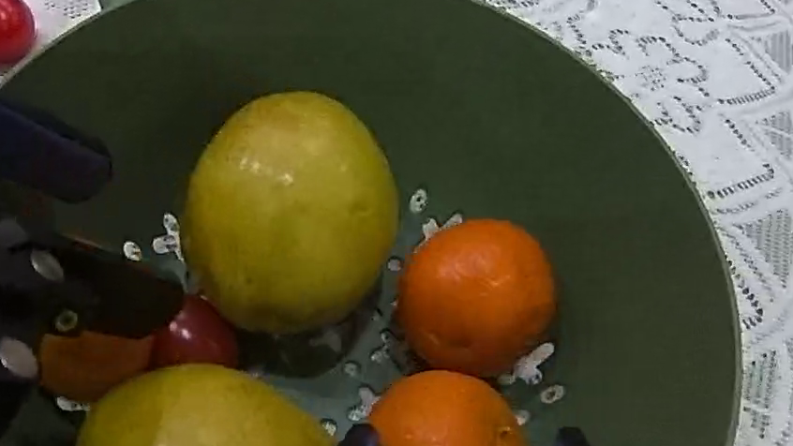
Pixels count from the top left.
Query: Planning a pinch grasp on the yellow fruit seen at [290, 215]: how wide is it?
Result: Approximately 6.0 cm
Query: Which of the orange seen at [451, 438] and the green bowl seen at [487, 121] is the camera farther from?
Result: The green bowl
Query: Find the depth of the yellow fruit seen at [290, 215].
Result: Approximately 17.5 cm
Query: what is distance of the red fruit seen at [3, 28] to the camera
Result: Approximately 23.4 cm
